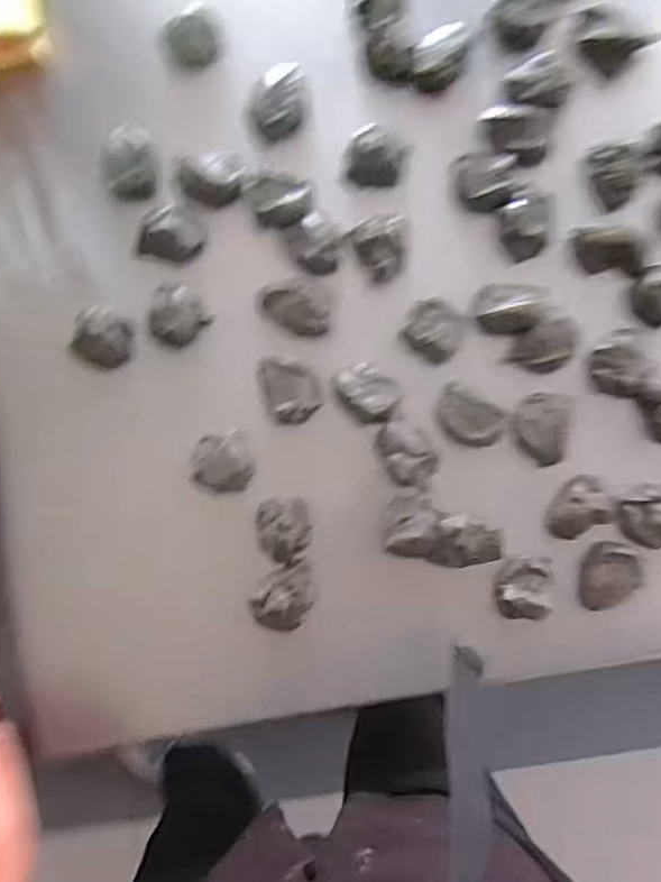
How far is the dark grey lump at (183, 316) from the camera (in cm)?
60.7
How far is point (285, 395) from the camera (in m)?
0.578
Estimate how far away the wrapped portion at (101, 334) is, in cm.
60.7
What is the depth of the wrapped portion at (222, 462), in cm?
57.8
